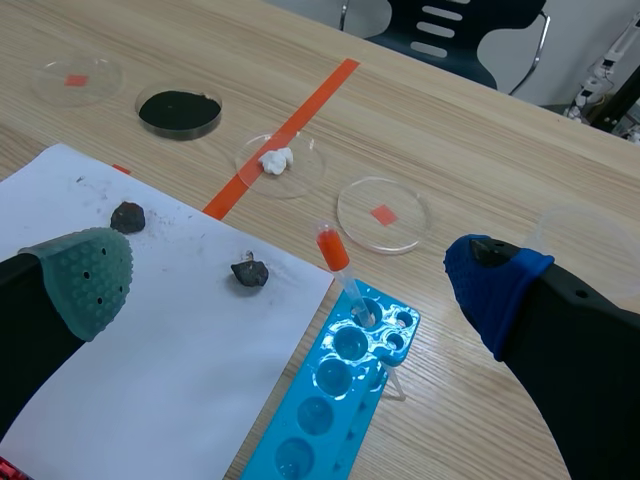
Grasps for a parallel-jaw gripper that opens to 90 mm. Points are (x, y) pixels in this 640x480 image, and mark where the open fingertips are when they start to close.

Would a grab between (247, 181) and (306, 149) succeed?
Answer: Yes

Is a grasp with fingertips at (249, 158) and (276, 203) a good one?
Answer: No

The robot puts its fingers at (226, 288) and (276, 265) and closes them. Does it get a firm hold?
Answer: Yes

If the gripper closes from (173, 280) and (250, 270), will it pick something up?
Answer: No

